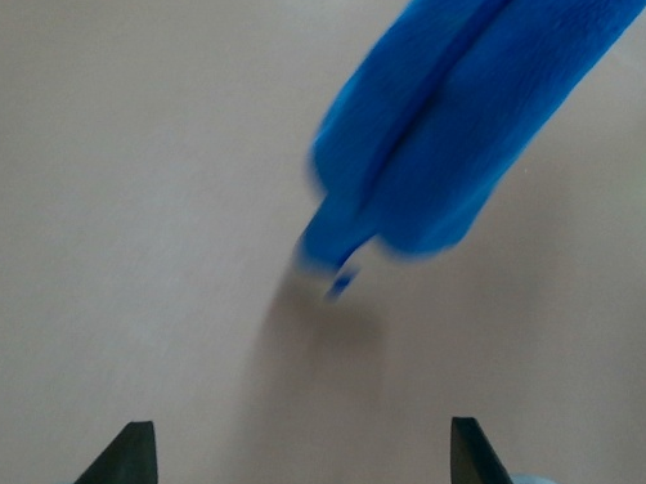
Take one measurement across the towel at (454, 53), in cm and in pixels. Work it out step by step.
Physical size ~ 7.6 cm
Endpoints: (402, 11), (544, 125)
Size in pixels = sqrt((544 - 402)**2 + (125 - 11)**2) = 182 px
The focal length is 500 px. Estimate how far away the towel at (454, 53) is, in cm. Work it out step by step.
Distance from the camera = focal length * physical size / size in pixels = 500 * 7.6 / 182 = 20.9 cm
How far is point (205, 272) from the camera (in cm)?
39.4
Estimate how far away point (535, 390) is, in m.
0.453
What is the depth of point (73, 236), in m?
0.371
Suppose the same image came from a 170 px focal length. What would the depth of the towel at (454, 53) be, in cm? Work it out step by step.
Distance from the camera = focal length * physical size / size in pixels = 170 * 7.6 / 182 = 7.1 cm
